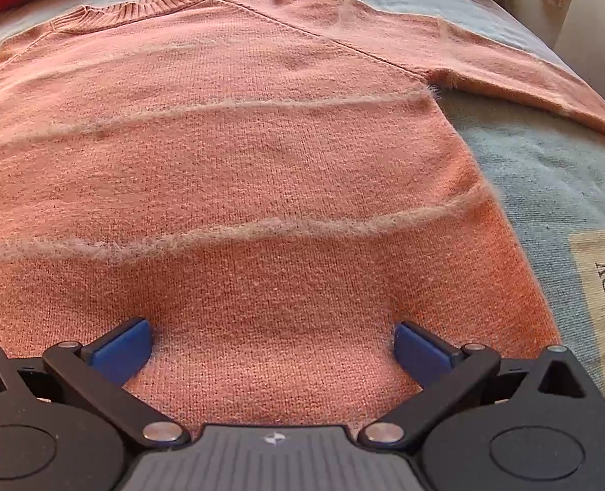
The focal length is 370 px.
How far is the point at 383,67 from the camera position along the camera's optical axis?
0.799 ft

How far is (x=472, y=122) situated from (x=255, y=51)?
0.528 feet

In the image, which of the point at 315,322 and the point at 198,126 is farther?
the point at 198,126

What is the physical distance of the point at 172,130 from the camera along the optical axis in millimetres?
187

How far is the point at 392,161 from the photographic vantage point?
0.190 m

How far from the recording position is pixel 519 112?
0.248 m

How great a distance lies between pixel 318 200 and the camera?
0.558 ft

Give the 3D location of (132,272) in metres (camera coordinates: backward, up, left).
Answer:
(-0.142, -0.011, 0.069)

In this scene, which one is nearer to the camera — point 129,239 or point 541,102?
point 129,239

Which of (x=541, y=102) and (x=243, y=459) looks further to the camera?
(x=541, y=102)

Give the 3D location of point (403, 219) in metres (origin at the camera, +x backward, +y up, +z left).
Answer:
(-0.170, 0.012, -0.047)

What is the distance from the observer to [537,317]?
0.460 ft

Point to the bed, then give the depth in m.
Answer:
(565,173), 0.216 m

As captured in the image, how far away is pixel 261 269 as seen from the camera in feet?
0.488

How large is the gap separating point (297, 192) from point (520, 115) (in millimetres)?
205

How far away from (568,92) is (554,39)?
1.536 meters

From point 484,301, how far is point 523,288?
0.021m

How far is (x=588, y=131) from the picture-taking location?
0.830ft
